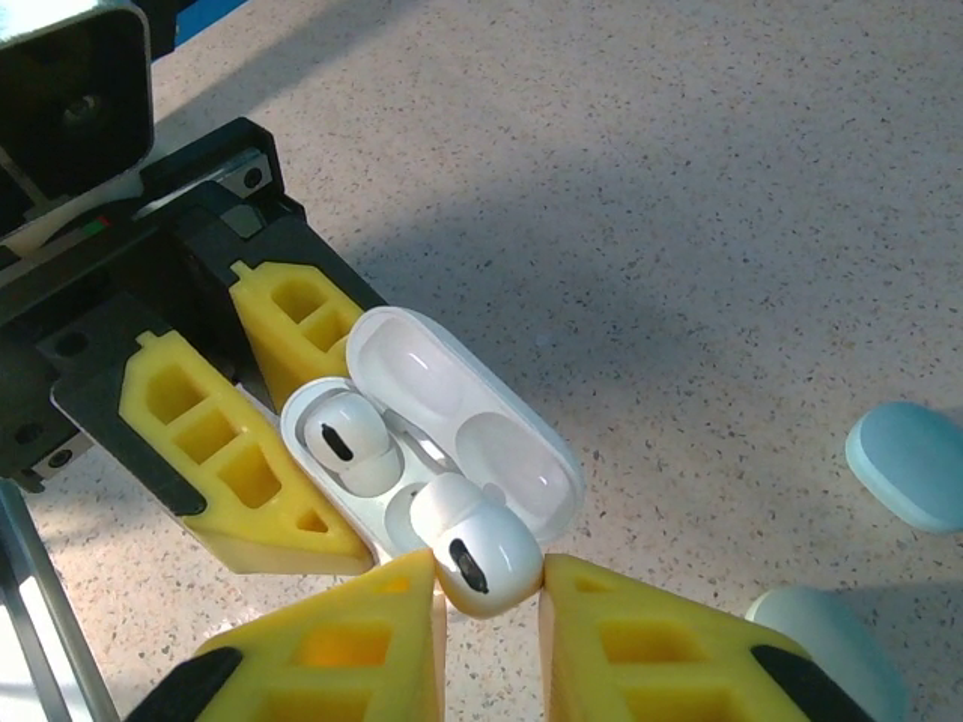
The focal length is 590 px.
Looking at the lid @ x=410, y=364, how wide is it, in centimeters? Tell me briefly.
The span of the lid @ x=410, y=364 from edge to edge is 1.9 cm.
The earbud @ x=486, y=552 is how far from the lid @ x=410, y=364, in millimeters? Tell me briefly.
Straight-line distance, the lid @ x=410, y=364 to the earbud @ x=486, y=552: 51 mm.
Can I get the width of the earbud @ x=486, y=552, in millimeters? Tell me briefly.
A grasp on the earbud @ x=486, y=552 requires a jaw opening of about 13 mm.
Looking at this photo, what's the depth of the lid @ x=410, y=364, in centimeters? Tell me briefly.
In this image, the depth of the lid @ x=410, y=364 is roughly 12.2 cm.
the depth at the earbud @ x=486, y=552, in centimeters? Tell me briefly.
In this image, the depth of the earbud @ x=486, y=552 is roughly 8.0 cm.
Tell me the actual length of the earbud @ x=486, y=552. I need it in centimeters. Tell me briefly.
The real-world length of the earbud @ x=486, y=552 comes to approximately 2.2 cm.
